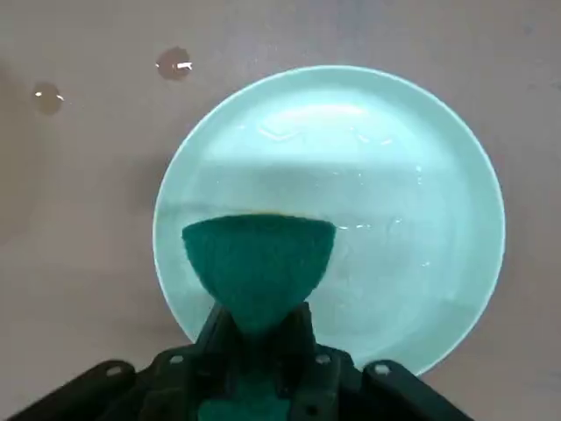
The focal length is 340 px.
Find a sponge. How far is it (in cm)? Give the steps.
Location: (259, 264)
Edge pixels: (197, 276), (325, 270)
Apparent size = √((325 − 197)² + (276 − 270)²) = 128 px
Physical size ≈ 5.0 cm
Distance = focal length × physical size / apparent size = 340 × 5.0 / 128 = 13.3 cm
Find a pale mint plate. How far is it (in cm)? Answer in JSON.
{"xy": [412, 220], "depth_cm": 18.9}
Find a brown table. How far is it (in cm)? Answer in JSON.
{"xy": [80, 290], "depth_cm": 20.8}
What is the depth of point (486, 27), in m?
0.170
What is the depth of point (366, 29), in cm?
17.2
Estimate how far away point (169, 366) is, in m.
0.098
